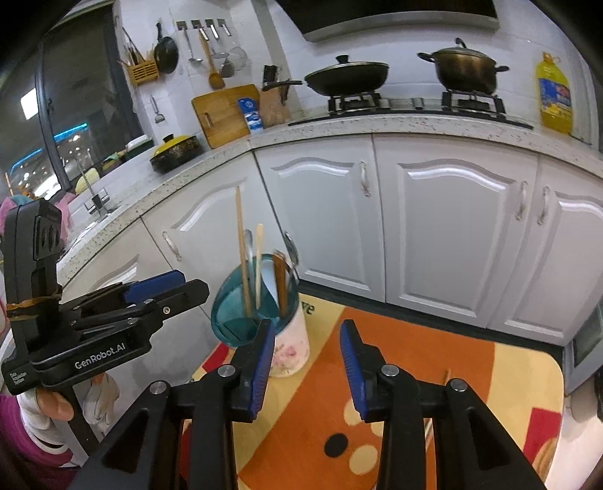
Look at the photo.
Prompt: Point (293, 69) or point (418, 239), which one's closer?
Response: point (418, 239)

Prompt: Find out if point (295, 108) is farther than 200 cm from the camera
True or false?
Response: false

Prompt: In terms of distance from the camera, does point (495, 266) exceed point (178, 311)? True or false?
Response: true

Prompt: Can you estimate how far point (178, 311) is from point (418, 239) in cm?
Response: around 67 cm

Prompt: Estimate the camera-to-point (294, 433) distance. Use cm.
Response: around 25 cm

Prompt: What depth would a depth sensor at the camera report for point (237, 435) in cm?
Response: around 25 cm

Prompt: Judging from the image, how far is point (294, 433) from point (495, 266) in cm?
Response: around 67 cm

